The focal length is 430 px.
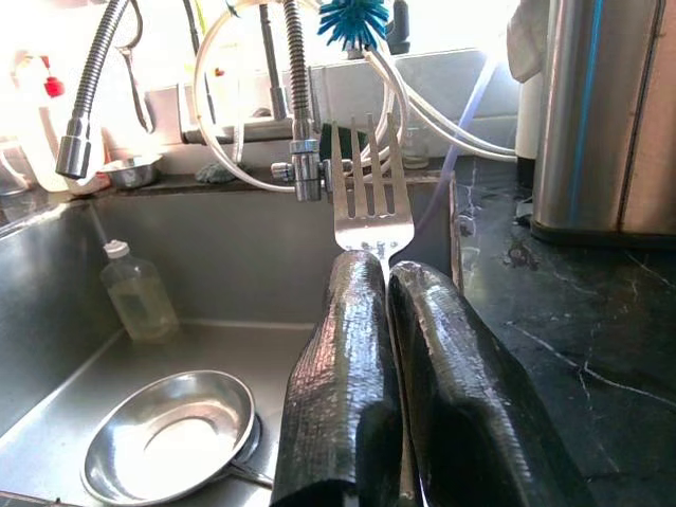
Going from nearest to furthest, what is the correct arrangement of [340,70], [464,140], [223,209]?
[464,140]
[340,70]
[223,209]

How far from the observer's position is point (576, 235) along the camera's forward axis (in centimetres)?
28.1

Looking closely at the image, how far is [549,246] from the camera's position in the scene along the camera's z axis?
288 mm

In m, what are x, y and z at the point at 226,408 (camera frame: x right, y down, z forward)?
(-0.136, 0.189, 0.516)

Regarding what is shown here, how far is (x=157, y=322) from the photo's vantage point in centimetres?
62.8

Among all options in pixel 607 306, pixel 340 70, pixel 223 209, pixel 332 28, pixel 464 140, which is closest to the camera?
pixel 607 306

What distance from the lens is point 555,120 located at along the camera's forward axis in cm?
26.5

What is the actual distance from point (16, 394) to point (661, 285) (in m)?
0.658

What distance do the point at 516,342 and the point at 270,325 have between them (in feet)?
1.589

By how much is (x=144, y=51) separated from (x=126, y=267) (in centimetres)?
30.3

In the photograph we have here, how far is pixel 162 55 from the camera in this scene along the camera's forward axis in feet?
1.910

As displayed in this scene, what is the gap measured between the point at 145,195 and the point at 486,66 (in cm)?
46.7

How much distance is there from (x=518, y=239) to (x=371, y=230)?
21.3 cm

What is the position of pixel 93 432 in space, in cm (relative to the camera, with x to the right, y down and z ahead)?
(-27.1, 19.8, 46.6)

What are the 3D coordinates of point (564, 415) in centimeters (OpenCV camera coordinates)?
(8.7, 6.3, 16.3)

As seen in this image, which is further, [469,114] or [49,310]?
[49,310]

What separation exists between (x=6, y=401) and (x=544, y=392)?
0.597 m

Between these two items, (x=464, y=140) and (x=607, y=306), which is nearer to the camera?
(x=607, y=306)

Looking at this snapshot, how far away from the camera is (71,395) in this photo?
56.4cm

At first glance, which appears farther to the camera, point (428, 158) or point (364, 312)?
point (428, 158)

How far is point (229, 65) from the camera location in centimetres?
52.5

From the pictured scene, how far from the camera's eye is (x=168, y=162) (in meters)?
0.629

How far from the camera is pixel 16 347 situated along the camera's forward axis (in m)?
0.514
